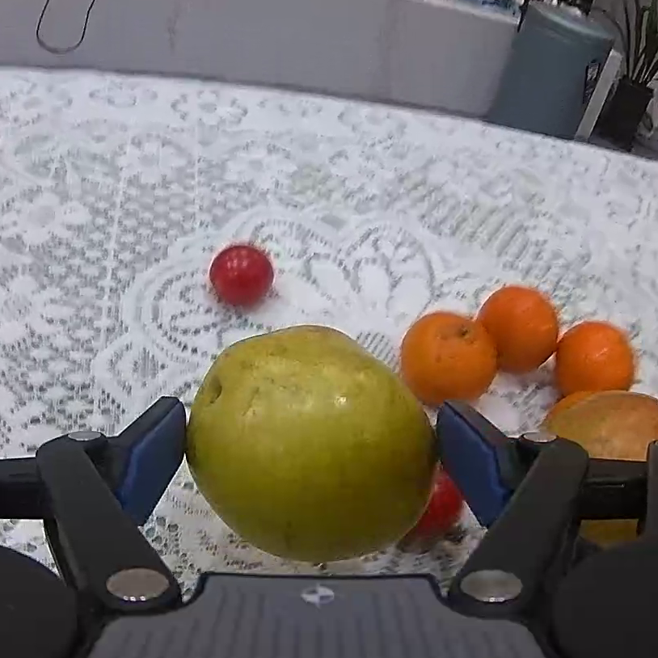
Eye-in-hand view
<question>Using a depth slice that isolates whichever of the red tomato near (241, 274) and the green pear near (309, 440) is nearer, would the slice contain the green pear near (309, 440)?</question>
<answer>yes</answer>
<question>Suppose the lens is sharp at the distance of the green pear near (309, 440). Is the red tomato near (241, 274) blurry from being behind the focus or in front of the focus?</question>
<answer>behind the focus</answer>
